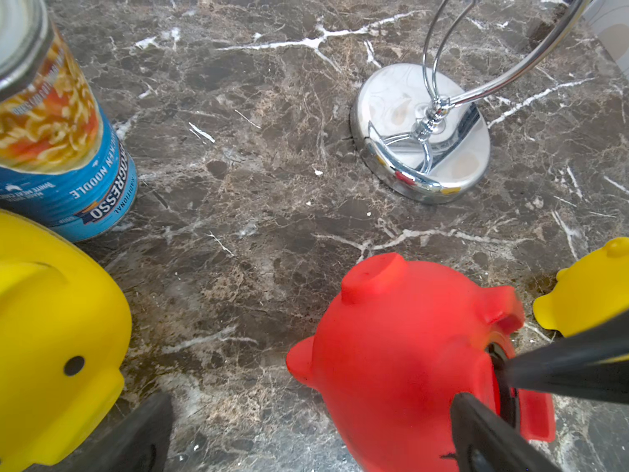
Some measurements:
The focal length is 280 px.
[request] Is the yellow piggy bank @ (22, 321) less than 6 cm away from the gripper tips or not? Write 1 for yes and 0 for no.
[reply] 0
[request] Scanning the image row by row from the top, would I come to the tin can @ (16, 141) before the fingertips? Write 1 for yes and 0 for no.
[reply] 1.
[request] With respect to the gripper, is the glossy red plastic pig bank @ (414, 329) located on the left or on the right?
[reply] Right for the glossy red plastic pig bank @ (414, 329).
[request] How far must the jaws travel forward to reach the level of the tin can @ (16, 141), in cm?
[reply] Approximately 6.1 cm.
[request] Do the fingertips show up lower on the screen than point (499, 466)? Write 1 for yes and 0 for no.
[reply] 0.
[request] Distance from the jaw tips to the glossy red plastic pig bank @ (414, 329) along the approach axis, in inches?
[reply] Around 1.1 in to go.
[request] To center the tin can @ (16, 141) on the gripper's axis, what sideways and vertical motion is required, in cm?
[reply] The in-plane displacement from the gripper axis to the tin can @ (16, 141) amounts to 12.2 cm to the left and 7.3 cm up.
